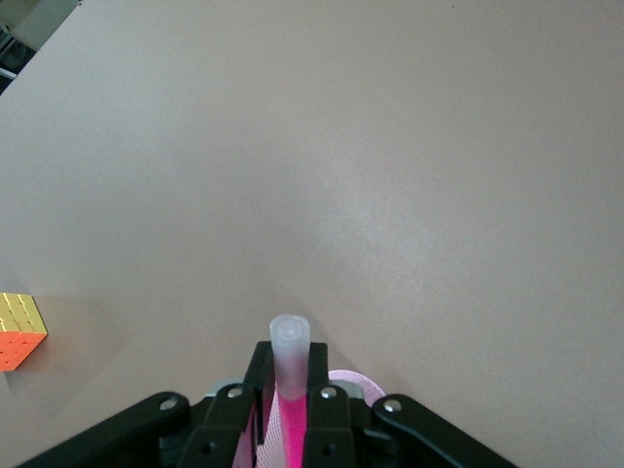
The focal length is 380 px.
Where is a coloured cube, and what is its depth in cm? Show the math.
Pixel: (19, 332)
Edge pixels: (23, 294), (23, 360)
Apparent span = 360 - 294 = 66 px
True span ≈ 7.1 cm
Distance from the camera = focal length * true span / apparent span = 380 * 7.1 / 66 = 40.9 cm
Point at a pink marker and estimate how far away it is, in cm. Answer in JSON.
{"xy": [290, 343], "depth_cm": 14.6}
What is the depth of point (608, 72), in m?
0.274
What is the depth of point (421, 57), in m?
0.331
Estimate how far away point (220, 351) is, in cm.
33.2
